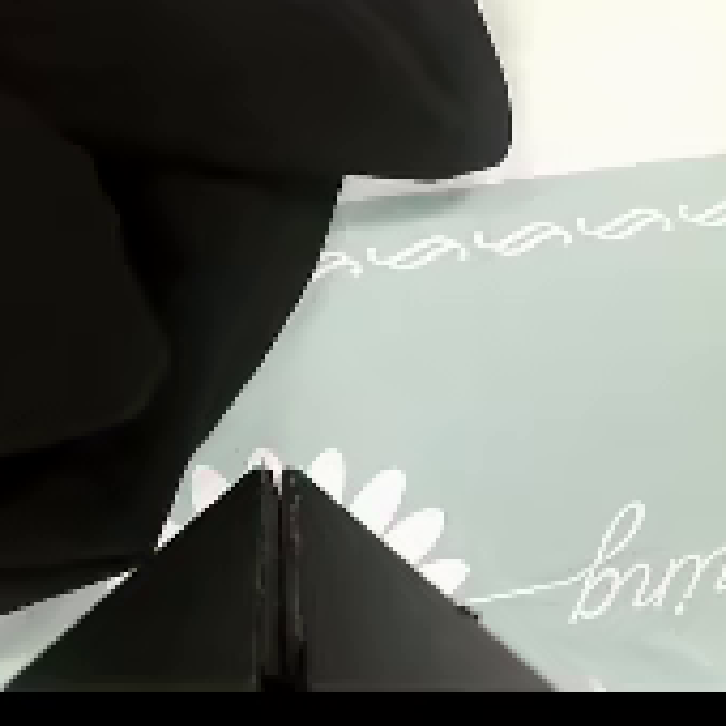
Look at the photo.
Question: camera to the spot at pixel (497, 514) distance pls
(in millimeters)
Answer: 332 mm or so.

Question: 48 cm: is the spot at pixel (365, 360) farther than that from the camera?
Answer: Nope.

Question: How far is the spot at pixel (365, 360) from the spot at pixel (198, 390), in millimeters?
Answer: Close to 52 mm.

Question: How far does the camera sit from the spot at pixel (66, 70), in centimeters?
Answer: The depth is 27.9 cm.

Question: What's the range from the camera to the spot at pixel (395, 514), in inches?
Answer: It's 12.8 in away.

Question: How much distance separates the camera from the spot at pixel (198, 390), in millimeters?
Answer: I'd say 300 mm.

